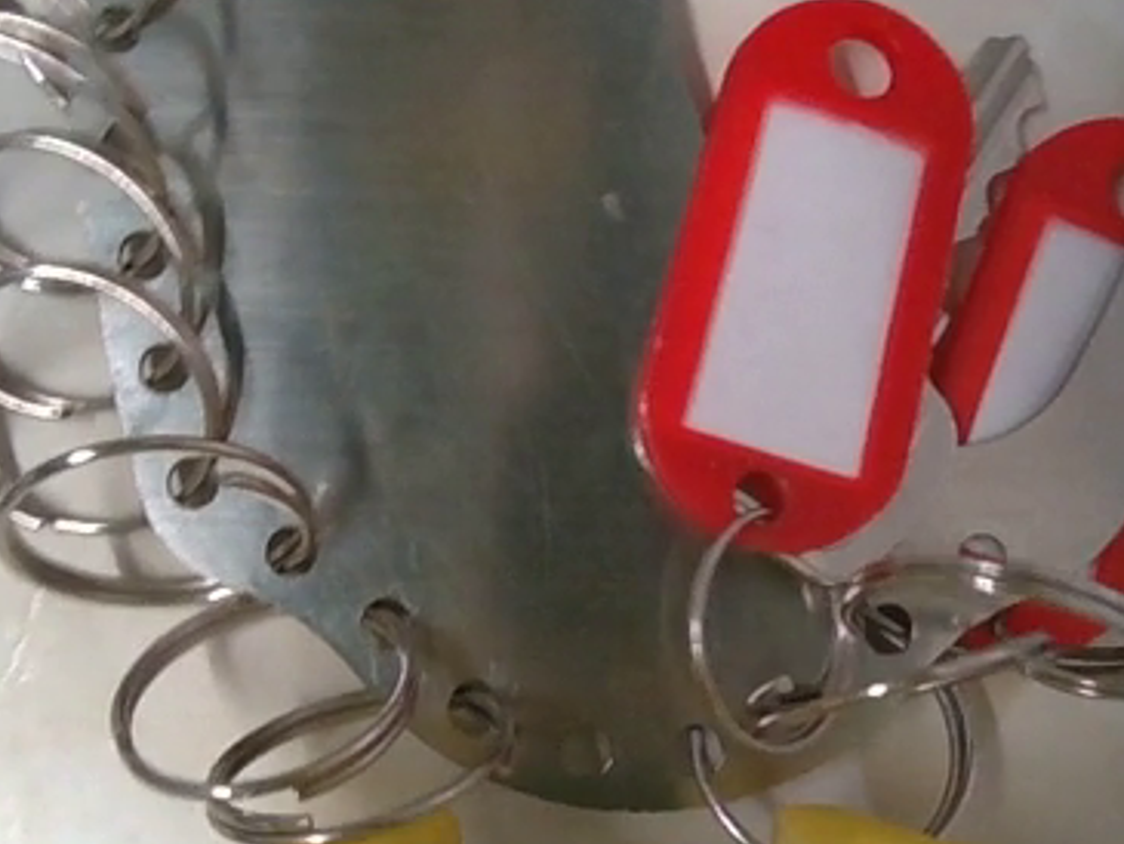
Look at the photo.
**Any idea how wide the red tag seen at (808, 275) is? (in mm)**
Looks like 22 mm.

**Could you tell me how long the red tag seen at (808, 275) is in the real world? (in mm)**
Best guess, 41 mm.

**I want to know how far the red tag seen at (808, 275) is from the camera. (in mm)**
About 97 mm from the camera.

